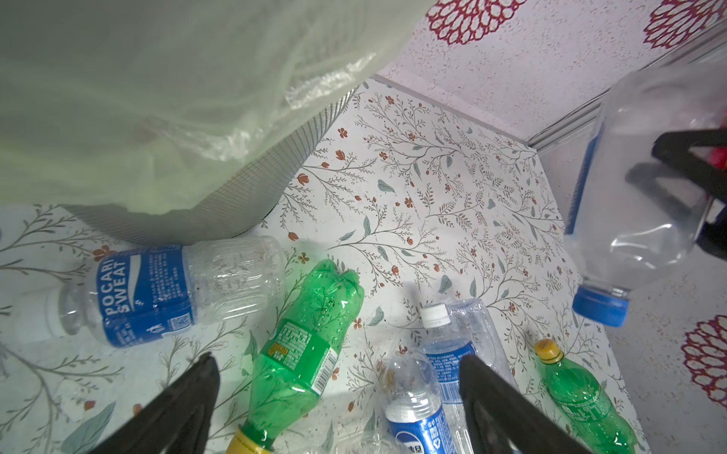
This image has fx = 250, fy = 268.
Of the two, the green bottle @ x=311, y=334 and the blue-labelled bottle @ x=157, y=290, the farther is the green bottle.
Checking the surface at x=157, y=256 against the surface at x=621, y=58, the farther from the camera turns out to be the surface at x=621, y=58.
Measured from the camera, the closer of the surface at x=487, y=398 and the surface at x=326, y=274 is the surface at x=487, y=398.
The Euclidean distance from the surface at x=167, y=374 to the green bottle @ x=311, y=334 measures 11.7cm.
